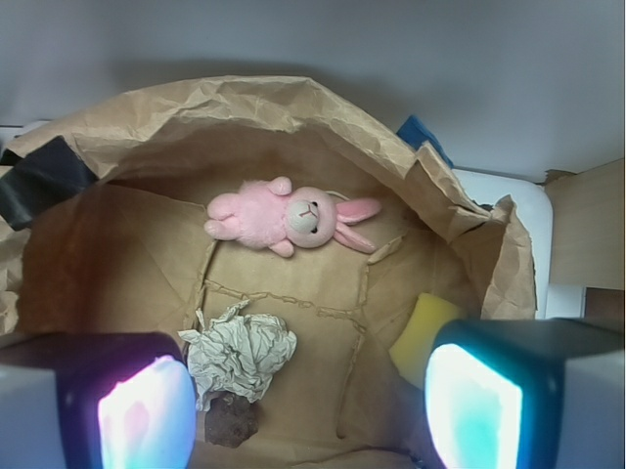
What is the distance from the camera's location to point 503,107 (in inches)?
6.27

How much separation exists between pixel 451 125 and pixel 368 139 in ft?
0.26

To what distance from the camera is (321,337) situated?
0.723ft

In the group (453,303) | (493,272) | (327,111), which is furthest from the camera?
(453,303)

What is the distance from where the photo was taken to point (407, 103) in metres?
0.17

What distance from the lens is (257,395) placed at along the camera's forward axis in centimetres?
18.3

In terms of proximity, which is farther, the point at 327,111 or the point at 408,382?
the point at 408,382

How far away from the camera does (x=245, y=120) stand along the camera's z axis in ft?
0.46

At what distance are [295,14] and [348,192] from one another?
0.406ft

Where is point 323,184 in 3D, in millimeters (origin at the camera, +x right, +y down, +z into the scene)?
(17, -38, 226)

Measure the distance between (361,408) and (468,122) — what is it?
0.19 metres

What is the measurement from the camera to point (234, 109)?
138 mm

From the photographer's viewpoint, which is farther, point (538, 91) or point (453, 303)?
point (453, 303)

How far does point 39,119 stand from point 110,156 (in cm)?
17.3

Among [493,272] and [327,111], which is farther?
[327,111]

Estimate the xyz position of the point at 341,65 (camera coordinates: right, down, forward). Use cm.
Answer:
(2.0, -8.0, 14.7)

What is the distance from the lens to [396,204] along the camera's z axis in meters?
0.22

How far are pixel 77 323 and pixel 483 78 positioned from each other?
0.29 meters

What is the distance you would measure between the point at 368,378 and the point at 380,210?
0.12m

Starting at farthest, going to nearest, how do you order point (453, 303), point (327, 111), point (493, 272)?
point (453, 303) > point (327, 111) > point (493, 272)

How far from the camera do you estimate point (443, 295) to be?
217 millimetres

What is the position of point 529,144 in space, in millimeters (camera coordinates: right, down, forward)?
(142, -58, 189)

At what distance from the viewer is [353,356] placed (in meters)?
0.22
